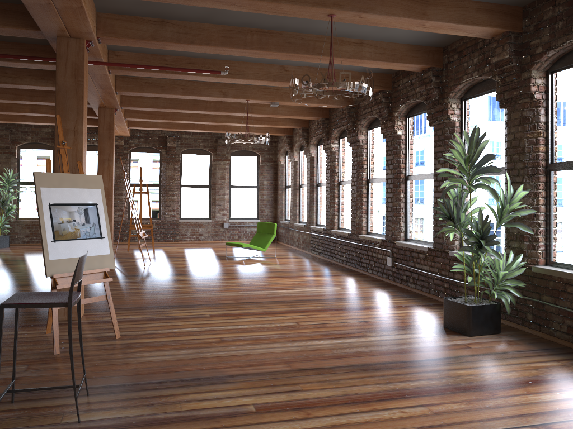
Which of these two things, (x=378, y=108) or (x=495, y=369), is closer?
(x=495, y=369)

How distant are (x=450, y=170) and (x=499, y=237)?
1323 millimetres

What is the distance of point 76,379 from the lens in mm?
3648

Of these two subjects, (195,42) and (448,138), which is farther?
(448,138)

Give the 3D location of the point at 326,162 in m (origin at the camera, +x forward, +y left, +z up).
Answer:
(11.14, -0.90, 0.65)

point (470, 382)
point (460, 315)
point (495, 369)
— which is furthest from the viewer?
point (460, 315)

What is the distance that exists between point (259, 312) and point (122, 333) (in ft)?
5.29

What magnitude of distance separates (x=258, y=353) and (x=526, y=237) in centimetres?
303

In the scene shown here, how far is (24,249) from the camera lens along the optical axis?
12.5 m

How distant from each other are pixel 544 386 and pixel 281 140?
38.9 feet

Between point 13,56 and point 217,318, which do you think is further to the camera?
point 13,56

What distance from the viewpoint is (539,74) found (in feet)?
16.7

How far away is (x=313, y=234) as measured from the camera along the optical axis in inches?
465

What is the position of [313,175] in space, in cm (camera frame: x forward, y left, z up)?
(1219, -67, 39)

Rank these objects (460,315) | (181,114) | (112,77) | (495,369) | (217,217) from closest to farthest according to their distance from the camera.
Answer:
(495,369), (460,315), (112,77), (181,114), (217,217)

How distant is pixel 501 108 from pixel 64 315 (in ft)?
17.5

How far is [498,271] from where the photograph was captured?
16.6ft

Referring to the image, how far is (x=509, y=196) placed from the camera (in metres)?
4.89

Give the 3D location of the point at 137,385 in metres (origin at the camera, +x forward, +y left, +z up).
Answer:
(3.54, 1.06, -1.39)

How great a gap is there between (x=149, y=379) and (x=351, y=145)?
6.86 meters

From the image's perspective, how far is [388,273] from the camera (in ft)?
26.7

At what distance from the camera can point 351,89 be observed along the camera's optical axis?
441 cm

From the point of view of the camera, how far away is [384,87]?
799 cm
